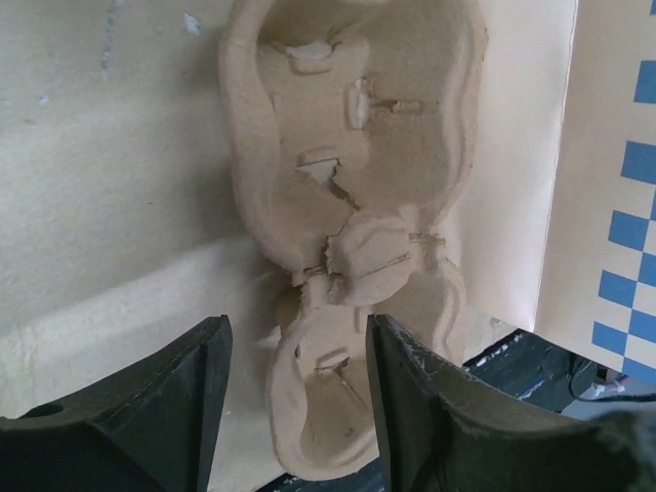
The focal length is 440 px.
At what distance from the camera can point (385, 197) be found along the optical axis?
0.19 metres

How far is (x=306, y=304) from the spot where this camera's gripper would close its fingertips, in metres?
0.02

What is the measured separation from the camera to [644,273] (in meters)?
0.15

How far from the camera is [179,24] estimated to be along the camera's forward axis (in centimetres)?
14.8

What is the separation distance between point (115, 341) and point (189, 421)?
0.09 metres

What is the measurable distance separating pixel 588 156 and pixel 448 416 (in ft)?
0.40

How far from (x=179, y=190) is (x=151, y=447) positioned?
4.28 inches

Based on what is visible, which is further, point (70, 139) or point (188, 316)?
point (188, 316)

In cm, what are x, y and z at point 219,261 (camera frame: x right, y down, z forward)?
(-4.5, 0.7, 18.5)

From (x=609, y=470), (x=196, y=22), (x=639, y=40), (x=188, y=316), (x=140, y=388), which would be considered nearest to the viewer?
(x=609, y=470)

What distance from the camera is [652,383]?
0.539ft

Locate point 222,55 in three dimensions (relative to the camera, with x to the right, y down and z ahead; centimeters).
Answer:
(-2.9, -5.2, 12.0)

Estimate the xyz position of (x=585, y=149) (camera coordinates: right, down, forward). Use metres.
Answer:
(0.088, -0.033, 0.151)

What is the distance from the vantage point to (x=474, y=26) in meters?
0.15

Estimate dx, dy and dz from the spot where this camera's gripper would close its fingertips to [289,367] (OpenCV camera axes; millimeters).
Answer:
(-6, 21, 22)

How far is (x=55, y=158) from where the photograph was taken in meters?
0.14

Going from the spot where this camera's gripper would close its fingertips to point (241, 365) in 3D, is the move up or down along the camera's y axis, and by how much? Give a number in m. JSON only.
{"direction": "down", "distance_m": 0.030}

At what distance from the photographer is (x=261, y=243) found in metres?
0.15

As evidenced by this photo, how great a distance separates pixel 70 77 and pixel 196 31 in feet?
0.14

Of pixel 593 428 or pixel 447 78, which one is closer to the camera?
pixel 593 428

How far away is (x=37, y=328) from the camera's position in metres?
0.15

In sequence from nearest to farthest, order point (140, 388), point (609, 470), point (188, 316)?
point (609, 470) < point (140, 388) < point (188, 316)

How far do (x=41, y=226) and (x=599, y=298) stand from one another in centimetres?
20.1

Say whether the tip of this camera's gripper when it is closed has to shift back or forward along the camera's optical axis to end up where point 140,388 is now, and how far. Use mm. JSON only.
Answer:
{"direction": "back", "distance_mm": 64}

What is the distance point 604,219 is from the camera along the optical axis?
15.4cm

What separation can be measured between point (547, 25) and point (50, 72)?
0.528 feet

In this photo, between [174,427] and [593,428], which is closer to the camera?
[593,428]
